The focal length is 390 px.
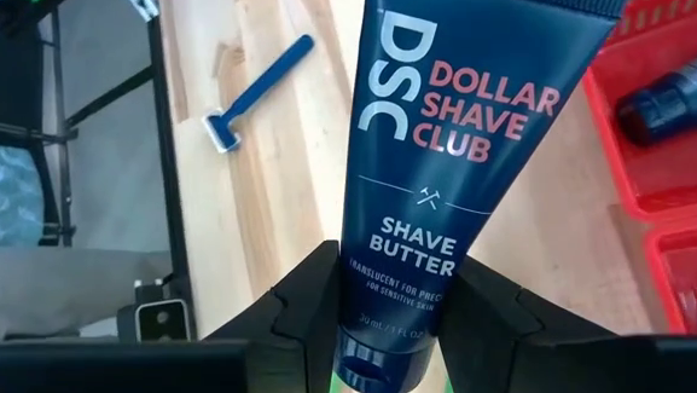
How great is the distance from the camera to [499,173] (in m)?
0.07

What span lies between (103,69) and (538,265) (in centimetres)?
226.7

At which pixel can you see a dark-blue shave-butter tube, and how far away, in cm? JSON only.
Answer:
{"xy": [453, 161], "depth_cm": 7.3}

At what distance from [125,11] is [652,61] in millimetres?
2264

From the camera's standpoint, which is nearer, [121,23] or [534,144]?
[534,144]

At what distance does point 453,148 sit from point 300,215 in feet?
0.78

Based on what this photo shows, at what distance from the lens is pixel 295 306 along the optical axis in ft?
0.23

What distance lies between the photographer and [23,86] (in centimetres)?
206.4

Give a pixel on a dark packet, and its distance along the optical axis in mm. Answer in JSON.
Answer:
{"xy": [681, 94], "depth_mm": 181}

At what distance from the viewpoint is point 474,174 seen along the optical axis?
0.07 metres

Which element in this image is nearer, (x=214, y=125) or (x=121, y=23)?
(x=214, y=125)

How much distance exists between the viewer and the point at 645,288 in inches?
7.91

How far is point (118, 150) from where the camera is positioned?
1811 mm

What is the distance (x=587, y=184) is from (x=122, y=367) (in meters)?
0.24

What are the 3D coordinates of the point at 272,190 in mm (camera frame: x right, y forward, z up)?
(-61, 318, 5)

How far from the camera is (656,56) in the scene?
20.7cm

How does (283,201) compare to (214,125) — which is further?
(214,125)

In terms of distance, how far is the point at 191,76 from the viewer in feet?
1.23

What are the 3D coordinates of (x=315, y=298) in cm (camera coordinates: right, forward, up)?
(-0.6, 7.4, -1.9)
